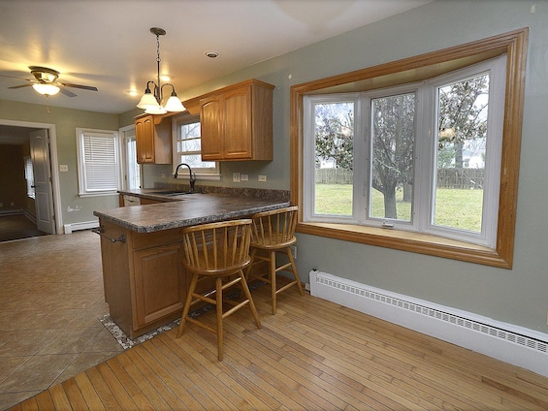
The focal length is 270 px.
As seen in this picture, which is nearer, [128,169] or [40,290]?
[40,290]

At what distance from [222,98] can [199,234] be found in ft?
5.52

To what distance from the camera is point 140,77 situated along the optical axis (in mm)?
3788

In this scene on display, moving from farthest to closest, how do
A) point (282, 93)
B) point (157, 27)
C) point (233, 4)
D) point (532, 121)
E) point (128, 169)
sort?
point (128, 169)
point (282, 93)
point (157, 27)
point (233, 4)
point (532, 121)

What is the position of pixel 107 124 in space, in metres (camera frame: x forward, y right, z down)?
(6.16, -3.61, -1.77)

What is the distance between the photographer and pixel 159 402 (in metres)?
1.53

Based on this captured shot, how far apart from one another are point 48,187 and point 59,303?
400 cm

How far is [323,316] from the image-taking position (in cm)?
235

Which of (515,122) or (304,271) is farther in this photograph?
(304,271)

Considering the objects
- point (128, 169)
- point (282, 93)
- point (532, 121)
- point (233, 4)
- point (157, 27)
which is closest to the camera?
point (532, 121)

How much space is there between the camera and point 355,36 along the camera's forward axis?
7.81 ft

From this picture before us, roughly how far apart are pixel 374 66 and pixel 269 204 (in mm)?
1551

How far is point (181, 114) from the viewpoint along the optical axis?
427cm

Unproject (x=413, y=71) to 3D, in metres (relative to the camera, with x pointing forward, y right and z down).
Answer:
(2.12, 1.12, -1.07)

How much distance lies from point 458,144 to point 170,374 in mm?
2641

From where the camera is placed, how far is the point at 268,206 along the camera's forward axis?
105 inches

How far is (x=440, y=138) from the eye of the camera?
87.2 inches

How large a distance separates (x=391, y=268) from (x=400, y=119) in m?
1.35

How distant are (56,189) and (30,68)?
2.88 metres

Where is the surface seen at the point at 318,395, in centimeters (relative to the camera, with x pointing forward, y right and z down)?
(153, 26, 108)

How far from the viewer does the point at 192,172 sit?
14.4ft

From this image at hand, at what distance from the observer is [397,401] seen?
4.82 ft

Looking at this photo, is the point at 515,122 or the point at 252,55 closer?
the point at 515,122
